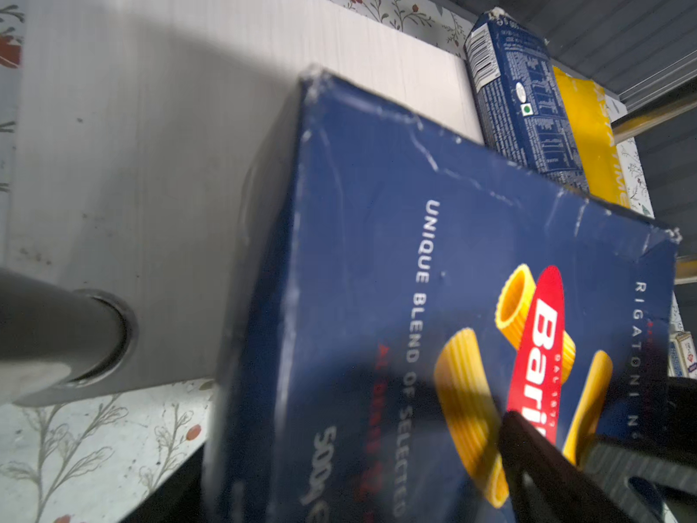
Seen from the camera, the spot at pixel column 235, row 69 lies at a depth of 5.9in.
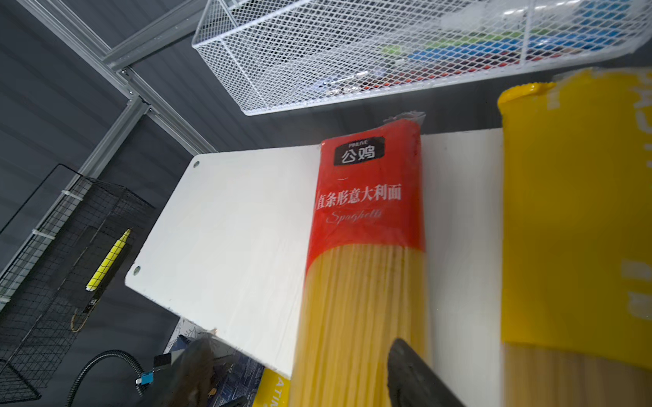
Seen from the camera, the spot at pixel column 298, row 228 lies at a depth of 9.4in.
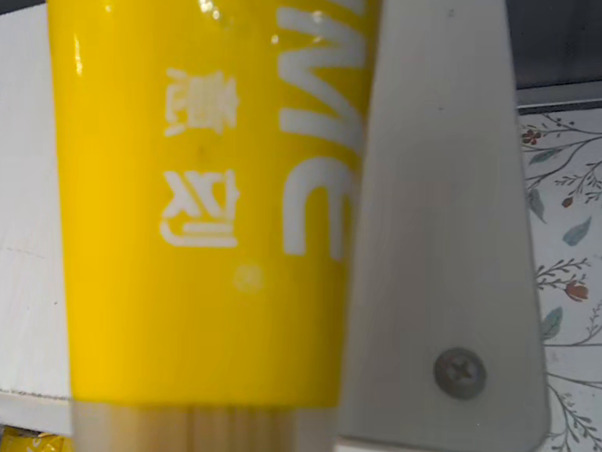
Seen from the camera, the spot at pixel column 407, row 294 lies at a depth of 6.4in.
